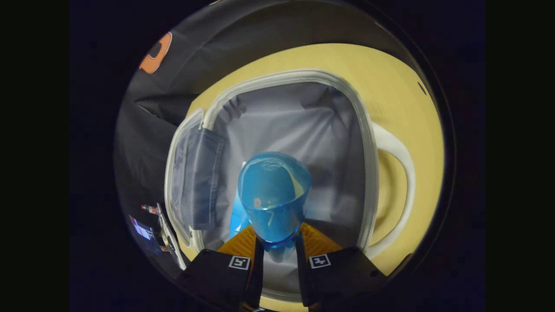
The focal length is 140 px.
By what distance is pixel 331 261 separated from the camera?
6.6 cm

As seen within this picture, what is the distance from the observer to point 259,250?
0.090 meters

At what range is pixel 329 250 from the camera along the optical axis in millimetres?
84

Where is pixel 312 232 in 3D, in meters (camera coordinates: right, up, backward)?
(0.034, -0.063, -0.111)

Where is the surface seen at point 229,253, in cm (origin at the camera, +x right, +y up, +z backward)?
(-3.3, -6.9, -8.1)

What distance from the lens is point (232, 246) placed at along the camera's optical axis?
9.1 cm

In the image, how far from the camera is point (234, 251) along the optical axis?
85 mm

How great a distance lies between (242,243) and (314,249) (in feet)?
0.184

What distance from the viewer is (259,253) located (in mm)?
86

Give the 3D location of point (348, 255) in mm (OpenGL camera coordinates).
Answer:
(49, -65, -68)

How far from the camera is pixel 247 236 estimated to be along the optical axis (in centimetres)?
10.8

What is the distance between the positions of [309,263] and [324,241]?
0.110 ft

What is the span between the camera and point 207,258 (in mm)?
68

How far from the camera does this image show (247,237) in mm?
106
